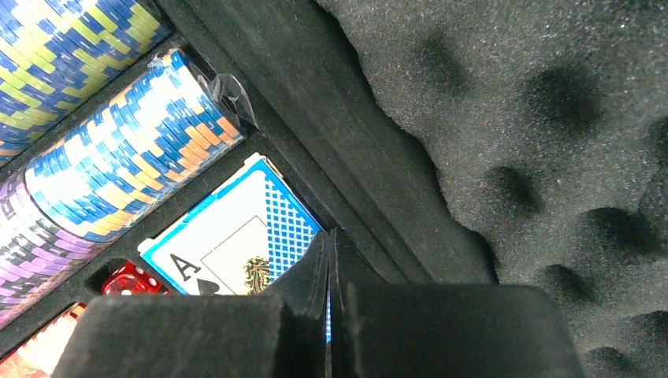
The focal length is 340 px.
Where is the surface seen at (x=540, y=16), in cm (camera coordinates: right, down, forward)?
(5.0, -4.2, 8.1)

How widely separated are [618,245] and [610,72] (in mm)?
64

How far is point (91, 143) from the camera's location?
0.367 ft

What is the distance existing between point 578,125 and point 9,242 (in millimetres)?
180

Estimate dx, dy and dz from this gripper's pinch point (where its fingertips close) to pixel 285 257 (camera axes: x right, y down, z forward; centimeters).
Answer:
(-1.4, 1.1, 0.0)

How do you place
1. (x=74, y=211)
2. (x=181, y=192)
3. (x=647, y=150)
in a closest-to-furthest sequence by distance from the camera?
(x=647, y=150) → (x=74, y=211) → (x=181, y=192)

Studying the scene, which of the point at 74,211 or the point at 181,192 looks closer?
the point at 74,211

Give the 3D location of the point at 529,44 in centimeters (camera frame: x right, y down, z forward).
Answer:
(4.9, -3.7, 8.5)

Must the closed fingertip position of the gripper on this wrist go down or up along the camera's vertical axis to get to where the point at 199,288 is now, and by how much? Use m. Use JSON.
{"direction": "down", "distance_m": 0.024}

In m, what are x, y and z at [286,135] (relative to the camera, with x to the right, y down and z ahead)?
(-0.018, -0.021, 0.125)

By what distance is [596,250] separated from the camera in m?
0.118

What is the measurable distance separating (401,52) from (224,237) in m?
0.099

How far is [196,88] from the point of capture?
11.1 centimetres

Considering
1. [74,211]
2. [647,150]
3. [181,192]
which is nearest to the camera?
[647,150]

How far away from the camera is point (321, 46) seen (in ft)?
0.357

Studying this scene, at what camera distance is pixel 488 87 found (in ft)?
0.320

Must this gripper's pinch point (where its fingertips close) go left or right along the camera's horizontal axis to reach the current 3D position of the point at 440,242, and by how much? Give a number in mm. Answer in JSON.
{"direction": "right", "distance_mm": 47}

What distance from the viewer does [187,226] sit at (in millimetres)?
140

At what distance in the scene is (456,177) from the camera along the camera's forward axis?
4.82 inches

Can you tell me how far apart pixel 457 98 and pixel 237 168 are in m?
0.087

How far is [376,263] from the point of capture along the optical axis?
5.80 inches

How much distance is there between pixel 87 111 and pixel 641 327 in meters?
0.224

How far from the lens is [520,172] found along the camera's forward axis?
112 millimetres

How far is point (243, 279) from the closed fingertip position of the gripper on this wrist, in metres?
0.038

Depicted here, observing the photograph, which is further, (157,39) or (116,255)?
(116,255)

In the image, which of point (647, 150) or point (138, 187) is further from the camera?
point (138, 187)

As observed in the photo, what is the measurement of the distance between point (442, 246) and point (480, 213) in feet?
0.071
